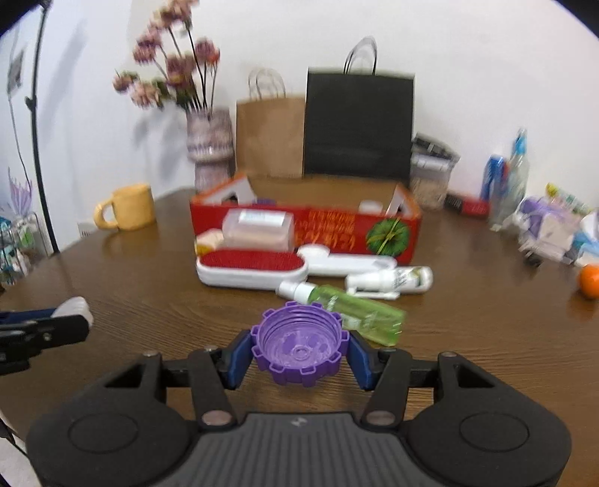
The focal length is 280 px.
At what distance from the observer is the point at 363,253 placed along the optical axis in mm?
371

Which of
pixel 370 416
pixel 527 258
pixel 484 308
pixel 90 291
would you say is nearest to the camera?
pixel 370 416

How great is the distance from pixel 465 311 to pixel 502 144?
2.048ft

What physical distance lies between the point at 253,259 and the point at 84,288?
257 millimetres

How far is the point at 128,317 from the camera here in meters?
0.262

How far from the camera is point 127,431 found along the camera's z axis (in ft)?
0.144

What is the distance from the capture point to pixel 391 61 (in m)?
0.548

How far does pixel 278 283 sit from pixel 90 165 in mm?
1191

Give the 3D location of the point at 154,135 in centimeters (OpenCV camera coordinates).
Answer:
(-51.1, -47.2, 79.5)

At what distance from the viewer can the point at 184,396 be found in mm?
180

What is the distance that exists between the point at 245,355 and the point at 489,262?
431 mm

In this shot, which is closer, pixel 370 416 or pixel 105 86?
pixel 370 416

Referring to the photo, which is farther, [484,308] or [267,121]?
[267,121]

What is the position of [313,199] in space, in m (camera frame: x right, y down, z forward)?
(0.029, -0.149, 0.573)

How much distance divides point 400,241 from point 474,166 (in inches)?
20.15

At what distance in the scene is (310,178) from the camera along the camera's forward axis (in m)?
0.556

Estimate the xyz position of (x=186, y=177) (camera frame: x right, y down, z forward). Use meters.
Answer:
(-0.386, -0.313, 0.850)

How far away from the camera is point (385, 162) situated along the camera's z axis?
1.940ft

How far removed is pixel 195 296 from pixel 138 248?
0.685 feet

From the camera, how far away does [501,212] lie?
526 mm

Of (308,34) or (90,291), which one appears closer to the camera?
(90,291)

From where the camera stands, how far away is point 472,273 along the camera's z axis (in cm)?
35.1

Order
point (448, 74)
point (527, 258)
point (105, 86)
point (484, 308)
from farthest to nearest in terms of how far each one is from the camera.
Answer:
1. point (105, 86)
2. point (448, 74)
3. point (527, 258)
4. point (484, 308)
